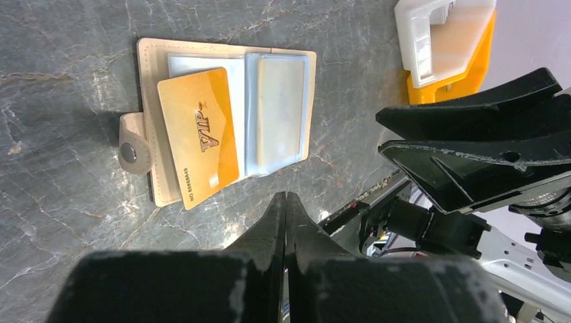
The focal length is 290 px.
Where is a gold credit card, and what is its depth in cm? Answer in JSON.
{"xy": [193, 94], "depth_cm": 18.0}
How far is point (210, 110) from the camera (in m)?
0.193
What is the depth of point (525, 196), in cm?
20.2
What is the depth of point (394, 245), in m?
0.603
